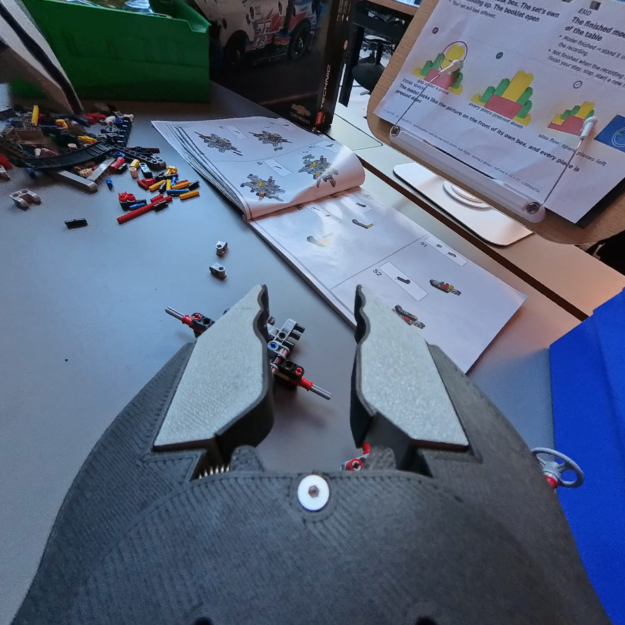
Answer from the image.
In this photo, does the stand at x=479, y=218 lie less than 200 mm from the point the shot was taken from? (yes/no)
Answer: no
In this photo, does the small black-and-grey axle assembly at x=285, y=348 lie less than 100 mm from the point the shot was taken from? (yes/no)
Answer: no
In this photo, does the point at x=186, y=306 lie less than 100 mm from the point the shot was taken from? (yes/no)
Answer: no
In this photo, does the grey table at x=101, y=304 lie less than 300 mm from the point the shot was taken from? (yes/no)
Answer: yes
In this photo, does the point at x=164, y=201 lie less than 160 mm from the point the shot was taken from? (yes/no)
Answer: no
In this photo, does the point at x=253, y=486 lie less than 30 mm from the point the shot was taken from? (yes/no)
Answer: no
